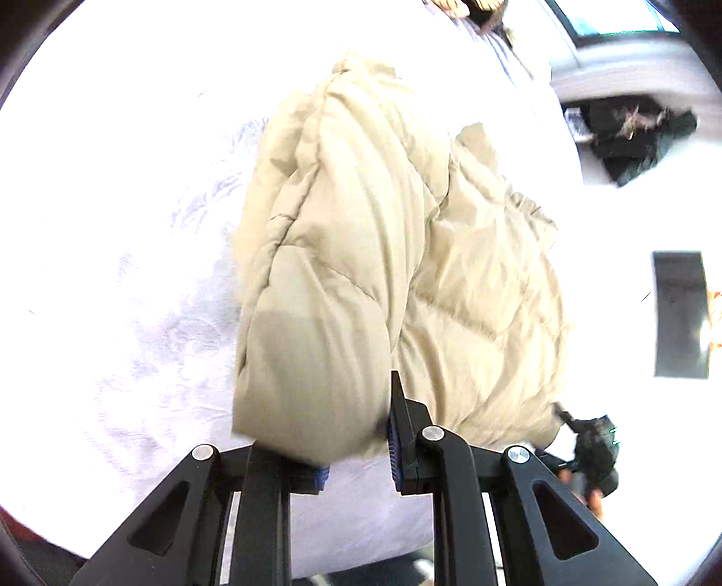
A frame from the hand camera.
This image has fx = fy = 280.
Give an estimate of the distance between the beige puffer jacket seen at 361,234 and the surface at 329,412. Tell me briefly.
Somewhere around 6.0 centimetres.

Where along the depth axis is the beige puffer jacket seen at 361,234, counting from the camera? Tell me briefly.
Close to 9.5 centimetres.

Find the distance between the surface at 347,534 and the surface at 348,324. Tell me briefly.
~22.4 centimetres

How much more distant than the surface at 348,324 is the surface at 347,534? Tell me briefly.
Around 10.4 centimetres, I think.

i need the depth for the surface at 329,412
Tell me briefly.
About 7.7 centimetres.

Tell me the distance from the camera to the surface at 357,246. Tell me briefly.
Depth: 9.4 centimetres.

